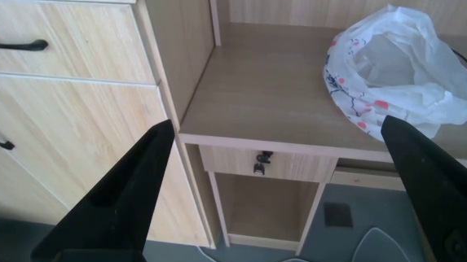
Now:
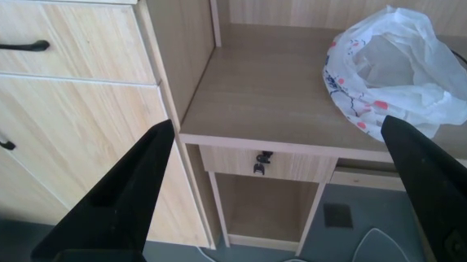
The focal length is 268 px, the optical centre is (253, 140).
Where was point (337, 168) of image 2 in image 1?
[337, 168]
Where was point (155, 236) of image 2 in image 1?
[155, 235]
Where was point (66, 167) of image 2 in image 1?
[65, 167]
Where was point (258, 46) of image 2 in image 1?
[258, 46]
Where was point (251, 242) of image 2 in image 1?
[251, 241]
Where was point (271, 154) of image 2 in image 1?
[271, 154]
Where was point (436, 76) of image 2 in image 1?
[437, 76]
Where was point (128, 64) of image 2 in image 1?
[127, 64]
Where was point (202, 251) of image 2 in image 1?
[202, 250]
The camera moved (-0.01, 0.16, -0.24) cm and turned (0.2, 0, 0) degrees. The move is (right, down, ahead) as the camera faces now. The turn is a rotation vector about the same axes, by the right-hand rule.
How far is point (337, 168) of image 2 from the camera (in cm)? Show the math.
Match in image 1: (337, 168)
Lens distortion: small
With the camera's turn undone = (337, 168) rotated by (-0.2, 0, 0) degrees = (337, 169)
Parallax in y = 169 − 168 = 1 px, too small to triangulate
Depth ≈ 56.1 cm
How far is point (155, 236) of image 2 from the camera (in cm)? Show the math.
Match in image 1: (155, 235)
Lens distortion: small
With the camera's turn undone = (155, 235) rotated by (-0.2, 0, 0) degrees = (155, 236)
Parallax in x = 155 − 155 = 0 px, too small to triangulate
Depth ≈ 91.2 cm
